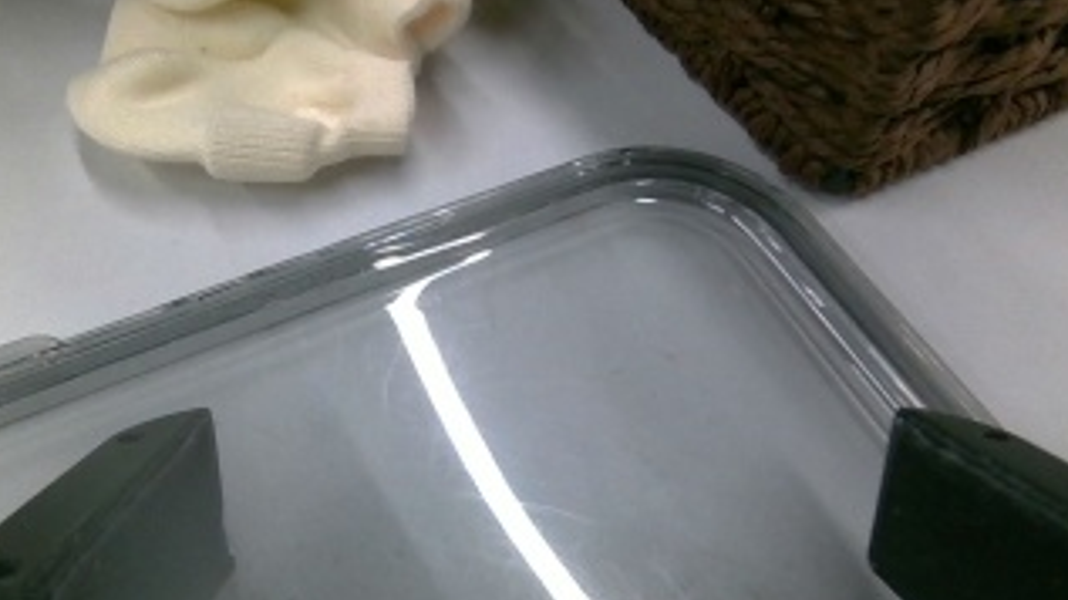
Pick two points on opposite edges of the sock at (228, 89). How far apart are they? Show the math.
Physical size ≈ 6.8 cm
Edges: (69, 89), (412, 89)
Apparent size = 412 − 69 = 343 px
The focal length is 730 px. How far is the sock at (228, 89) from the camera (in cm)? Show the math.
Distance = focal length × physical size ÷ apparent size = 730 × 6.8 ÷ 343 = 14.5 cm
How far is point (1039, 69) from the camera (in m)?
0.127
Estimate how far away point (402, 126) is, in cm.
13.9
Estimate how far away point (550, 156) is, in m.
0.143
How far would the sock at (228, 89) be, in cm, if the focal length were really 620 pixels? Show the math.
Distance = focal length × physical size ÷ apparent size = 620 × 6.8 ÷ 343 = 12.3 cm
